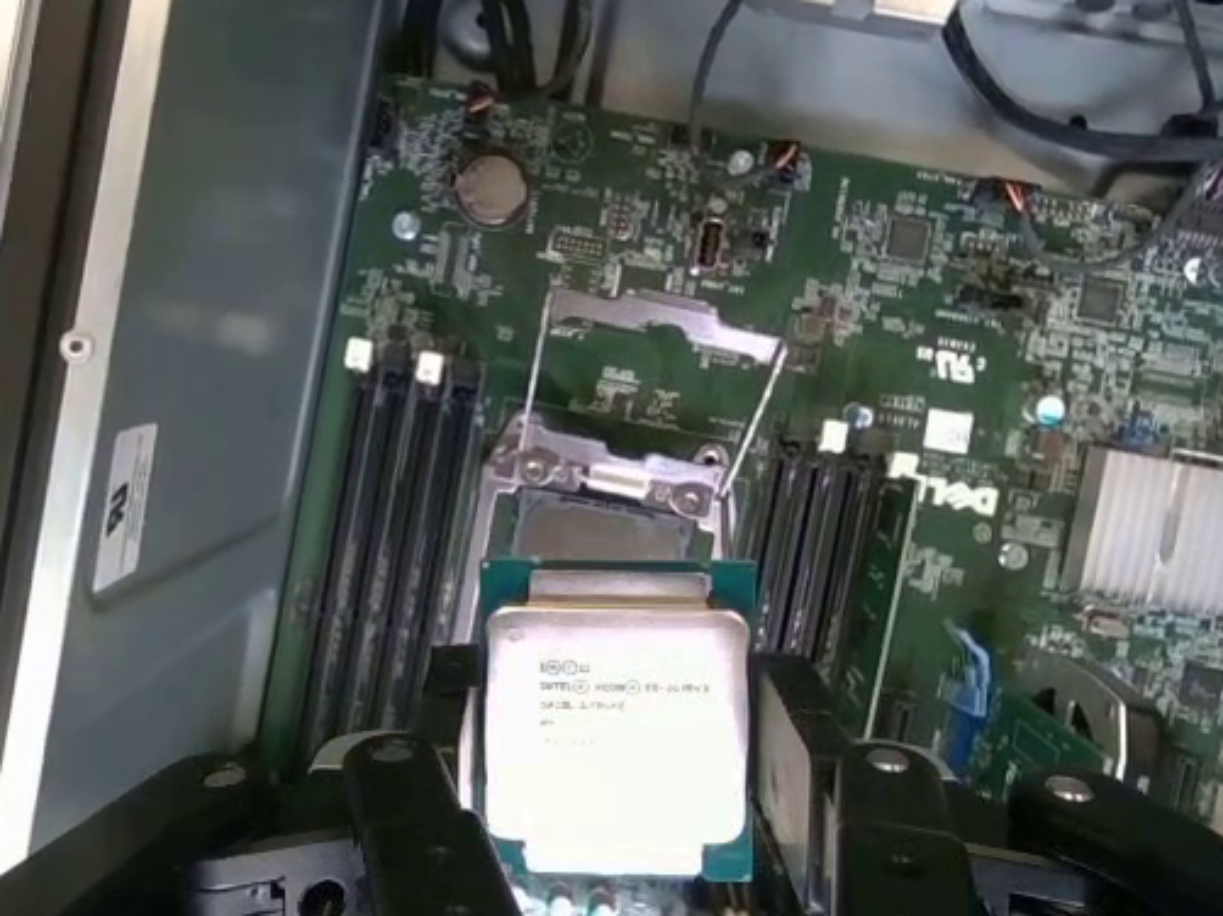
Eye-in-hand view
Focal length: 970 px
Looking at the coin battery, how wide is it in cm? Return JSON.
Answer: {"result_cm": 2.1}
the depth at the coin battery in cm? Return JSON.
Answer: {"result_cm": 28.0}
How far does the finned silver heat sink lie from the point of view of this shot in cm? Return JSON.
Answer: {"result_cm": 27.1}
